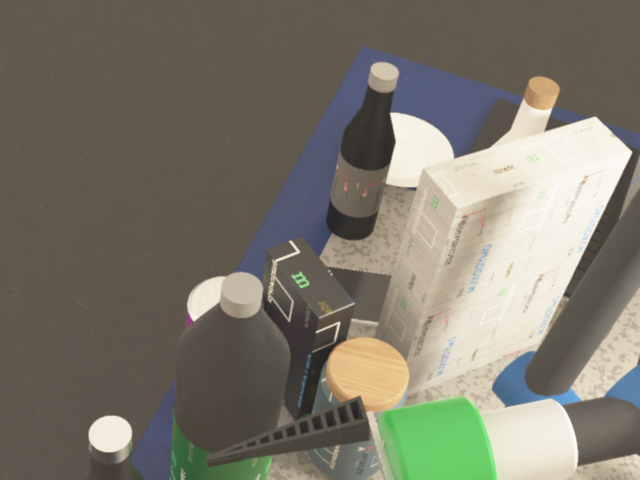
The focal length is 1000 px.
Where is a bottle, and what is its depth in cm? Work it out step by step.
Pixel: (228, 383)
Endpoints: (176, 374), (286, 380)
Span in the image = √((286 − 176)² + (380 − 374)²) = 110 px
Real span ≈ 8.4 cm
Depth = focal length × real span / span in the image = 1000 × 8.4 / 110 = 76.4 cm
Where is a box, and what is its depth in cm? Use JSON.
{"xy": [495, 248], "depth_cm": 91.8}
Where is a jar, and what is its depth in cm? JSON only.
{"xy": [377, 389], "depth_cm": 88.8}
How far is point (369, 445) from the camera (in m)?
0.92
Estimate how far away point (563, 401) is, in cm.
88.7
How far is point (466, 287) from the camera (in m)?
0.94
